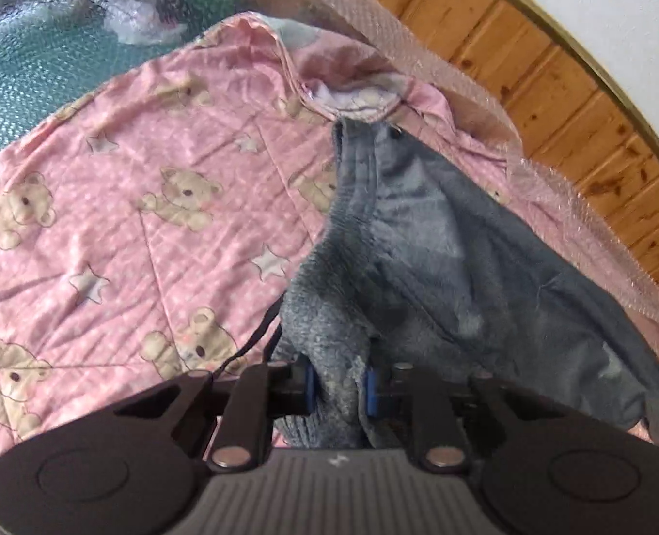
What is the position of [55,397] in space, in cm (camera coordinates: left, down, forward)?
(16.1, 7.6, 15.5)

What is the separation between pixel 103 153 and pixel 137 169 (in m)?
0.04

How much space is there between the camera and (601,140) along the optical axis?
1.291ft

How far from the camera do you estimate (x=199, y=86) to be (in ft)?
1.04

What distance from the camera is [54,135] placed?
0.722 ft

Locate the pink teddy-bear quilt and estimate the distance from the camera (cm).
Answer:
(119,228), 22.3 cm

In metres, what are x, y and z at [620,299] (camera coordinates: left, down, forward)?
(-0.511, 0.057, 0.480)

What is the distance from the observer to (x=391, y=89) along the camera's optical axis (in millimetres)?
442

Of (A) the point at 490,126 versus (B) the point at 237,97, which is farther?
(A) the point at 490,126

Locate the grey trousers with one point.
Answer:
(434,267)

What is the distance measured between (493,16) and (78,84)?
49.0cm

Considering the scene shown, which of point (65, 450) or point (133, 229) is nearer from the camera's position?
point (65, 450)

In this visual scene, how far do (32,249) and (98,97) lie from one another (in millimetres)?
167

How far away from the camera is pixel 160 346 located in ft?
0.65

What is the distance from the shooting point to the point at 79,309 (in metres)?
0.19

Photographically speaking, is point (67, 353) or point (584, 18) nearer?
point (67, 353)

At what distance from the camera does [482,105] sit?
36.2cm

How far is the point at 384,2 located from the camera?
38.1cm

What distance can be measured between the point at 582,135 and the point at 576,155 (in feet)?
0.12
